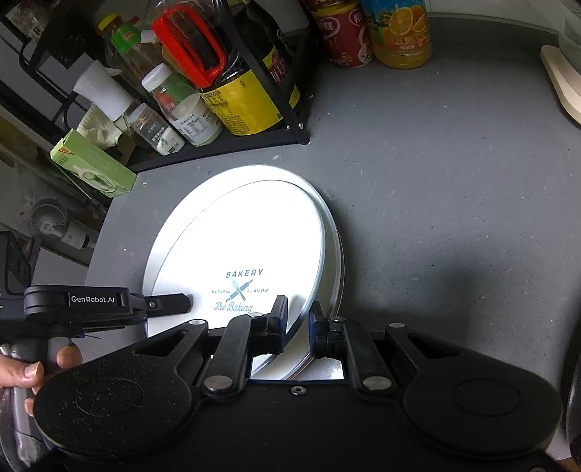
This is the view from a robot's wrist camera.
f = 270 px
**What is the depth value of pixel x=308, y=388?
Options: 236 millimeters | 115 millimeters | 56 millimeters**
56 millimeters

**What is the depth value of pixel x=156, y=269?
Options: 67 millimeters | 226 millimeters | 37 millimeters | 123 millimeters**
226 millimeters

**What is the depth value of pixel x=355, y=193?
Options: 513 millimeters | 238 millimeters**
238 millimeters

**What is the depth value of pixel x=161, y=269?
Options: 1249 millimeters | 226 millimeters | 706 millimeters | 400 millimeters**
226 millimeters

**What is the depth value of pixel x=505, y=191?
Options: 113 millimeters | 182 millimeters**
182 millimeters

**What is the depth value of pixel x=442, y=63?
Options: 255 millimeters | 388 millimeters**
255 millimeters

